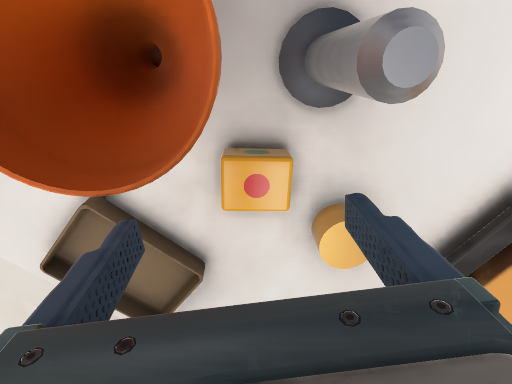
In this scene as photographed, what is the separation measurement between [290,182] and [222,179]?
0.186 ft

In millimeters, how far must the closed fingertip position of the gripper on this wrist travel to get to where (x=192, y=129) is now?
56

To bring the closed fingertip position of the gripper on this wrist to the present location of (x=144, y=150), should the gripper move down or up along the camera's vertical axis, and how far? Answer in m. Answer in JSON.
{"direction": "up", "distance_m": 0.038}

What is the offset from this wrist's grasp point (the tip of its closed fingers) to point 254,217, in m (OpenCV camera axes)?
(0.005, 0.008, 0.132)

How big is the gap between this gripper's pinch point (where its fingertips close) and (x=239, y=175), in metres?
0.088

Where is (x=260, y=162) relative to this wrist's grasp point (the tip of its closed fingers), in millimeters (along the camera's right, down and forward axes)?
(11, -40, 79)

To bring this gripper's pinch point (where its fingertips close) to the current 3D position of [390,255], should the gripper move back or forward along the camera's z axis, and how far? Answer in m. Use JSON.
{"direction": "back", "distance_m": 0.050}

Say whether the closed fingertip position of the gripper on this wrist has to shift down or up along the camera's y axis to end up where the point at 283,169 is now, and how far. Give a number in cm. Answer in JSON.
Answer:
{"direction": "up", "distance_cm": 3.5}

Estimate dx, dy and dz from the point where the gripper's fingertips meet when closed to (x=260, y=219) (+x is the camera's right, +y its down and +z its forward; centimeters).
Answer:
(1.1, 1.1, 13.3)

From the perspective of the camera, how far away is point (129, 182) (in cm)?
12.7

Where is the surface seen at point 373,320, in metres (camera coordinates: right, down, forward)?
(0.026, 0.028, 0.066)

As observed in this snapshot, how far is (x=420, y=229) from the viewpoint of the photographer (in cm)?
30.8

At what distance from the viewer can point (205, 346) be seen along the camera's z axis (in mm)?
64

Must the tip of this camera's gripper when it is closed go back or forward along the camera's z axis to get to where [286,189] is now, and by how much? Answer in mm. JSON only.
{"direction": "forward", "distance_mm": 89}

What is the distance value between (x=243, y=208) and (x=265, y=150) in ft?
0.176

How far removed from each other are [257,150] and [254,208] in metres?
0.050

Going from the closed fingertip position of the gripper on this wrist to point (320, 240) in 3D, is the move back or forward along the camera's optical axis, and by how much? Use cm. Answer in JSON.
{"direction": "forward", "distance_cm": 10.5}

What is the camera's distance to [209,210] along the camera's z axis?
0.290m

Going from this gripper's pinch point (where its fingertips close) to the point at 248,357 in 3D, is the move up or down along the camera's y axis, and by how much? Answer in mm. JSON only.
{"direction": "down", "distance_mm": 17}

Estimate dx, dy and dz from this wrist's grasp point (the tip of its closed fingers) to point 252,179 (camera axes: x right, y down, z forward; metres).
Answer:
(0.004, -0.027, 0.084)
